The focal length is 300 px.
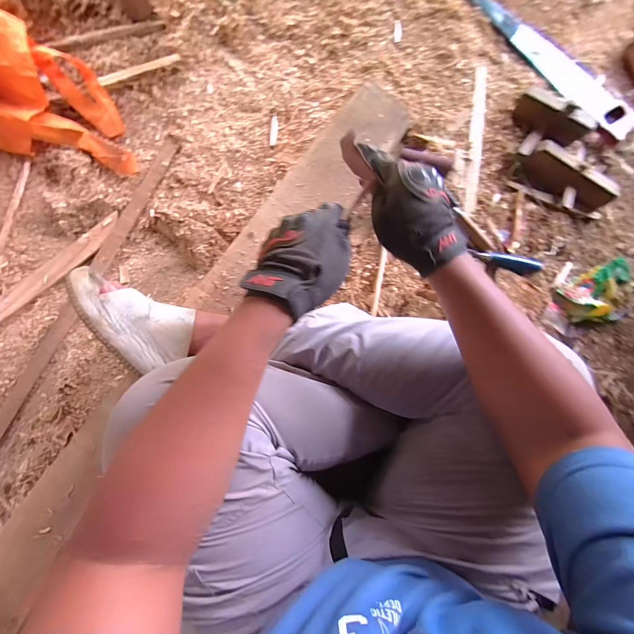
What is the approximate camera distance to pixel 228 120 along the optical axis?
2.068 ft

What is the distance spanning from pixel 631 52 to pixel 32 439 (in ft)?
4.788

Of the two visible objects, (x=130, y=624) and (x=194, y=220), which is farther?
(x=194, y=220)

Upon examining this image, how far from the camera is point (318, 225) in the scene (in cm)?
29.2

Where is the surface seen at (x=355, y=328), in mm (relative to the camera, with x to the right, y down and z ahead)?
(58, 17, 452)

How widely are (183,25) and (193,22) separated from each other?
23mm

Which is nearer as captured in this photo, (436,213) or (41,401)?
(436,213)

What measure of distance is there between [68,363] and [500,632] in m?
0.671

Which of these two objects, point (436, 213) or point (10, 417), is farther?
point (10, 417)

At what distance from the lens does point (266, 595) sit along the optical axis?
13.21 inches

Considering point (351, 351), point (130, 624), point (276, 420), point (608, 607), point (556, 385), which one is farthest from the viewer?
point (351, 351)

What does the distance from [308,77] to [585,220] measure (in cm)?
67.2

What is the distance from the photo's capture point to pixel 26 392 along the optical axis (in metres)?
0.527

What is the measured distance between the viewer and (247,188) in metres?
0.612

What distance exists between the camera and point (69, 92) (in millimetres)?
567

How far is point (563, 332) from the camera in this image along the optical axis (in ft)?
1.973

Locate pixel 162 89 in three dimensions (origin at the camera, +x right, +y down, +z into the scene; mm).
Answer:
(-312, -461, 614)

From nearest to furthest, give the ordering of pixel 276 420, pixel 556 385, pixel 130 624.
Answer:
pixel 130 624, pixel 556 385, pixel 276 420

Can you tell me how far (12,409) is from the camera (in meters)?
0.521

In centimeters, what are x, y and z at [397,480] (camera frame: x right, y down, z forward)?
(11.7, 23.7, 43.8)

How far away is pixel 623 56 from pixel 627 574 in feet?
3.462

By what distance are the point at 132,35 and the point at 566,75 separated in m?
0.919

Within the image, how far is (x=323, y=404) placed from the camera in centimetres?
40.9
